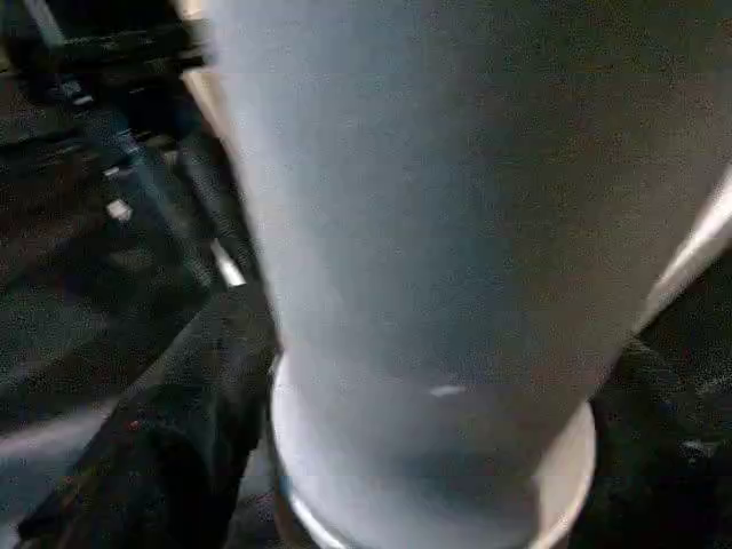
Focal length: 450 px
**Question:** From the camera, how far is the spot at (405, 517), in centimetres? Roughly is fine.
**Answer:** 7 centimetres

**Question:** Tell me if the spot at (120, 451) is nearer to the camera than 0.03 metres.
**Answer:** nope

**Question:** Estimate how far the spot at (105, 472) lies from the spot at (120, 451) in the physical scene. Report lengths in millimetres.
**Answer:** 3 millimetres

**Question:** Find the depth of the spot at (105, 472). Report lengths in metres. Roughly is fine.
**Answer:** 0.06 metres

